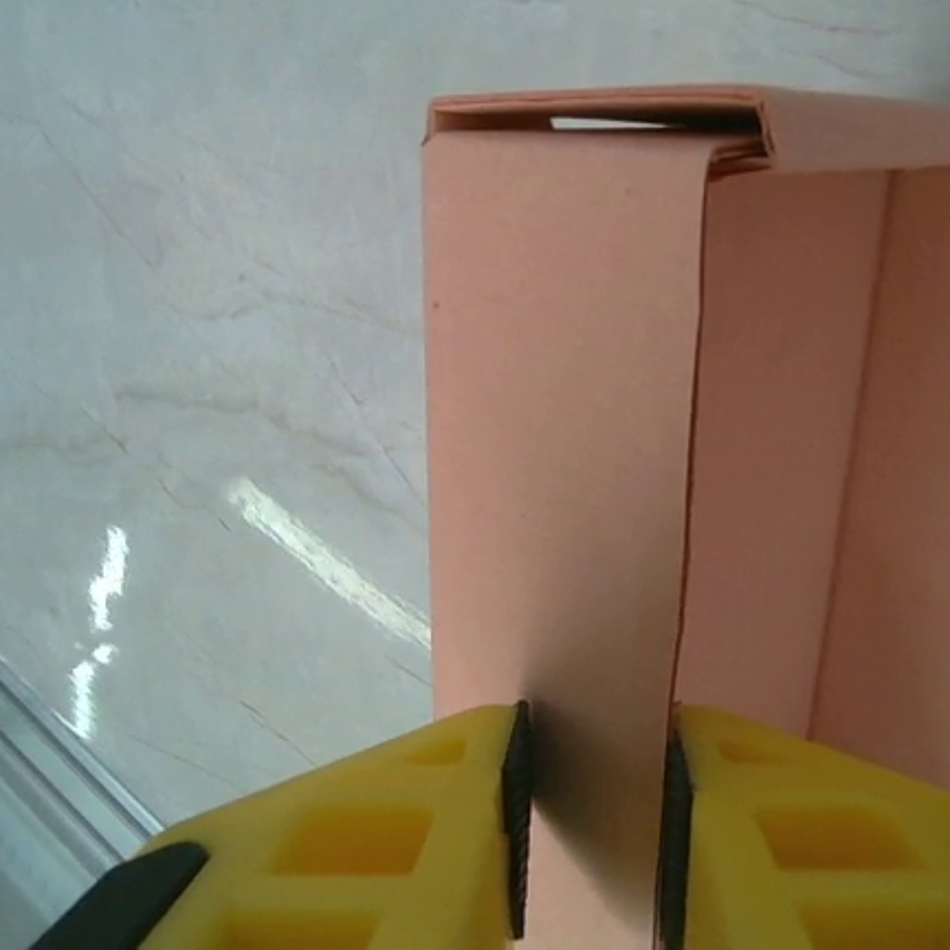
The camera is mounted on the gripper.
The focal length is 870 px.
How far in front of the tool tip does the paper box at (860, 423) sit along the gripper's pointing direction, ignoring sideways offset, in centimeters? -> 8.3 centimeters
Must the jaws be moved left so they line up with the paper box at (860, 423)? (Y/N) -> N
